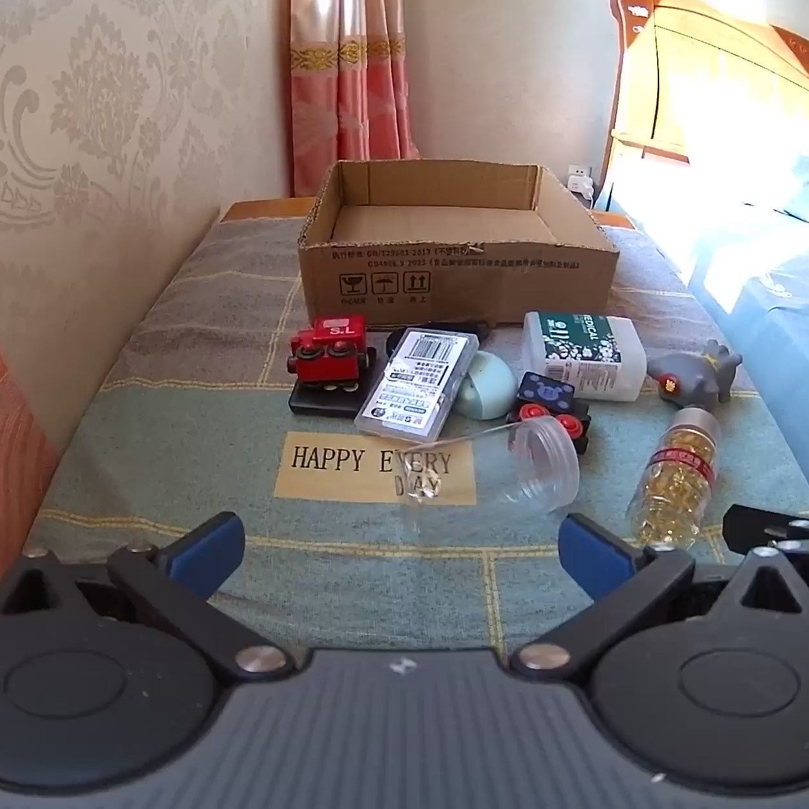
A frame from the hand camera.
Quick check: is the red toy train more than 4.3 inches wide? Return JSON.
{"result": false}
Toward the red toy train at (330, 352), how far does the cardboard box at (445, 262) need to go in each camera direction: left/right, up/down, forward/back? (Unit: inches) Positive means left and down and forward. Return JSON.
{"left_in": 3.1, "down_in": 2.8, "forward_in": -1.4}
